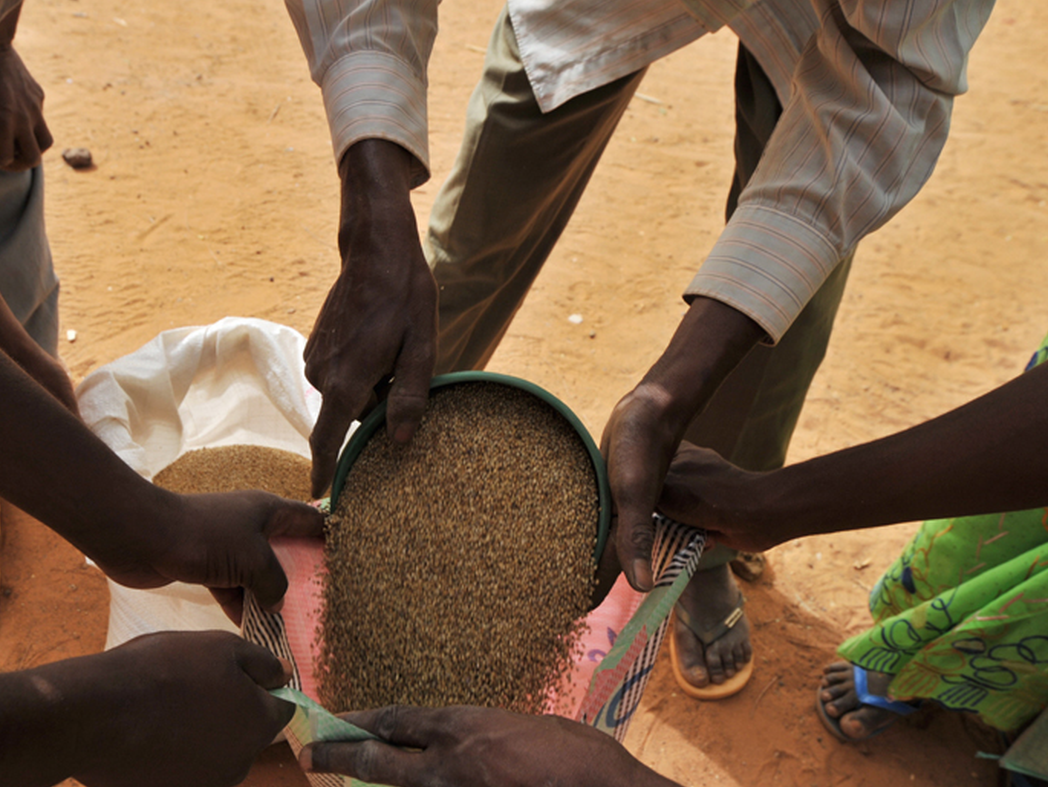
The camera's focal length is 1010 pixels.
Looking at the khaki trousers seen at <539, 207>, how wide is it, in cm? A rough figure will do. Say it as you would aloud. forty-one centimetres
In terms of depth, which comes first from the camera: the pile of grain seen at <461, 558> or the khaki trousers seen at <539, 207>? the pile of grain
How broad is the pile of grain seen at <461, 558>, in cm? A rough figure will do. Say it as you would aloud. twenty-five centimetres
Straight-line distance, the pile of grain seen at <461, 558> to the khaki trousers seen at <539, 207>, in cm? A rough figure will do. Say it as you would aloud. forty-two centimetres
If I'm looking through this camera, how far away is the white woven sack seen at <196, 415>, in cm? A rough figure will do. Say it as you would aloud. one hundred twelve centimetres
